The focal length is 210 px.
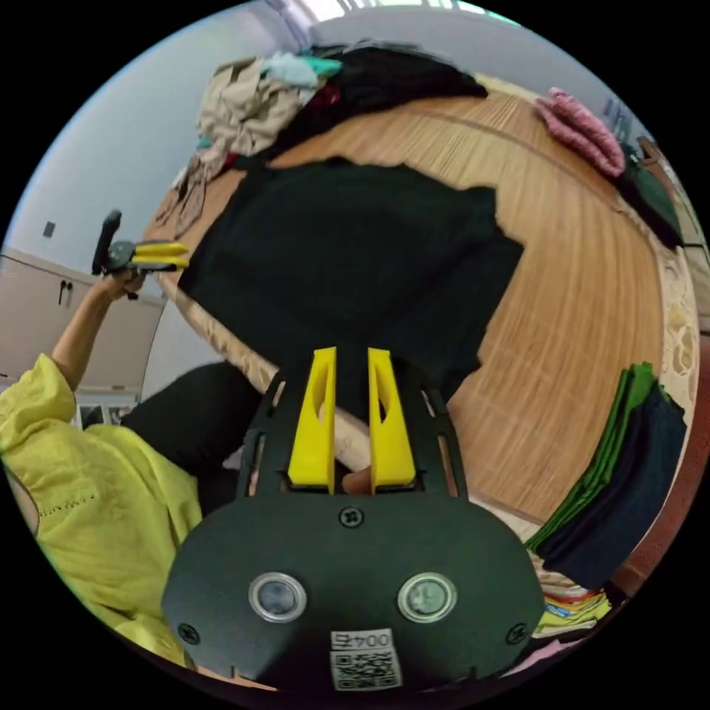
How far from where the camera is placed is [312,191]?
0.312m

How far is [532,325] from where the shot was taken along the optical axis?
0.741ft

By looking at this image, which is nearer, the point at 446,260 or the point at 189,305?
the point at 446,260

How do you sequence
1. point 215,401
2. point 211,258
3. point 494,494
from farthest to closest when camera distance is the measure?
point 211,258, point 215,401, point 494,494

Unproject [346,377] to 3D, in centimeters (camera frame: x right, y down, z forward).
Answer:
(-1.4, 2.1, 26.5)

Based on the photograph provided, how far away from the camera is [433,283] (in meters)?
0.233

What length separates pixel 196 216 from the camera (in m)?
0.466

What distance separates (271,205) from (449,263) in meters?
0.364

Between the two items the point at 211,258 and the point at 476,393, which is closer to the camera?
the point at 476,393

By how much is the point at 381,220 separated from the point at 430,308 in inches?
6.18

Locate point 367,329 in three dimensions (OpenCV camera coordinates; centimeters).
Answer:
(1.3, -4.0, 25.9)

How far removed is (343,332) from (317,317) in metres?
0.045

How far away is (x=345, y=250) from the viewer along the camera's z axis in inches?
10.87

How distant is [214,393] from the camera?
0.294m

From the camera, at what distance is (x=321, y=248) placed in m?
0.288

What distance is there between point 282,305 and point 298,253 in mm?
89

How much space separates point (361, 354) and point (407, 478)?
0.206m

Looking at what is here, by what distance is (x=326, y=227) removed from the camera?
29.0 cm

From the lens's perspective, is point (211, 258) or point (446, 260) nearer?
point (446, 260)

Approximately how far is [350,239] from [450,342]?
0.667ft

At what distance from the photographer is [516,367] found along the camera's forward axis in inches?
8.98

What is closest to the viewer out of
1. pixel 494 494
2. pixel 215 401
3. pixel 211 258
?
pixel 494 494

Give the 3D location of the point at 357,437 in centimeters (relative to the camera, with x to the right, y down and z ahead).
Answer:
(0.1, 10.6, 27.3)
